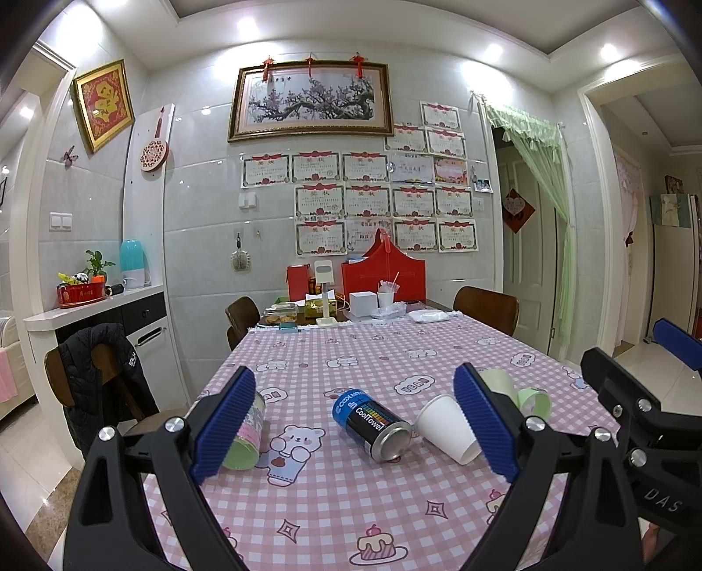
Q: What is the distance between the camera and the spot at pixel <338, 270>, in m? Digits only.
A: 1.482
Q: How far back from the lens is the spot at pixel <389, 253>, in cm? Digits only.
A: 128.1
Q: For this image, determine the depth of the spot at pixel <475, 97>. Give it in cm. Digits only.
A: 141.0
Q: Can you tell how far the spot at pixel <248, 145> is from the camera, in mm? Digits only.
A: 1297
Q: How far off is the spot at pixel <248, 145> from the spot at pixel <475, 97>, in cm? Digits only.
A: 157.1
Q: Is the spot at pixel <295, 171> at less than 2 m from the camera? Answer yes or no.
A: Yes.
